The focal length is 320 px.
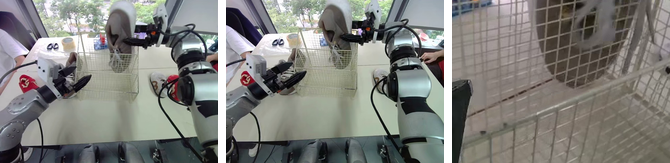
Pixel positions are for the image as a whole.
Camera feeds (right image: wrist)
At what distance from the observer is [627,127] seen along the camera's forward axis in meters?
0.35

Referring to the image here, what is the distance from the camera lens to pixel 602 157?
31.7cm

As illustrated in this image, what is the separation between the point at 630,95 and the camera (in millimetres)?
378

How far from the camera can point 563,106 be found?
194 millimetres

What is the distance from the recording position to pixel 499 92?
14.29 inches

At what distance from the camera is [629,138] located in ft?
1.11

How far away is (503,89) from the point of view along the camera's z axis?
36.9cm

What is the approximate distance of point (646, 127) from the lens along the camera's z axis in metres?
0.36
